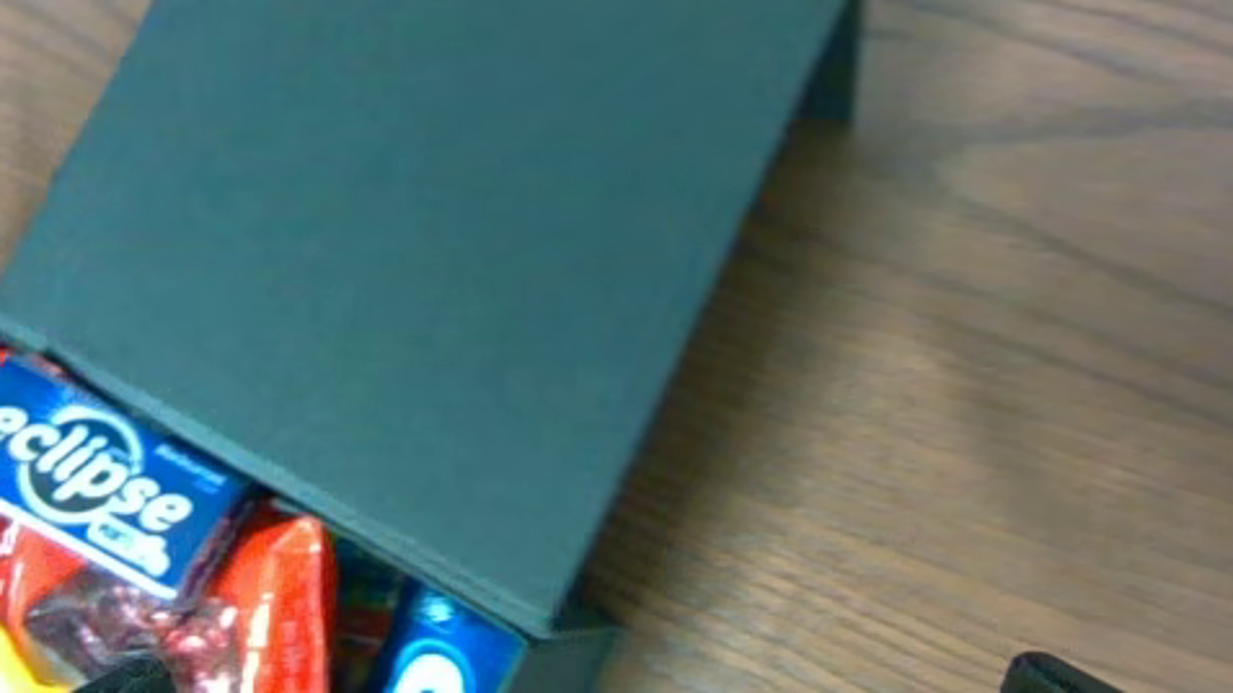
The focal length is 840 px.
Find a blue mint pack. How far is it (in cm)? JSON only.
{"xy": [133, 500], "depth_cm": 22.2}
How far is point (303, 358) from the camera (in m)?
0.215
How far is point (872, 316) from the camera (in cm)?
25.9
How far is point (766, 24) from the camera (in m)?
0.199
